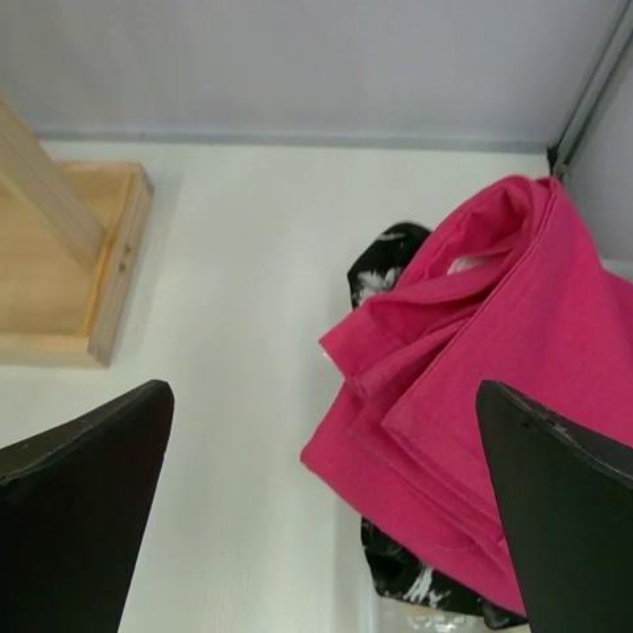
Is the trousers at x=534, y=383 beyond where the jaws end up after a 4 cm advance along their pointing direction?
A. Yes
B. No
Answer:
A
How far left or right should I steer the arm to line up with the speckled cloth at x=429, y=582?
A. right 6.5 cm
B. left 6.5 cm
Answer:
A
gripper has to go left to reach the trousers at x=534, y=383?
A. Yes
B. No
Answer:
B
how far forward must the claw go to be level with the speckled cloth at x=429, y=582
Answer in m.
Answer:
0.005 m.
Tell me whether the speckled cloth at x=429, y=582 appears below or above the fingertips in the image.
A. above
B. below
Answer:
B
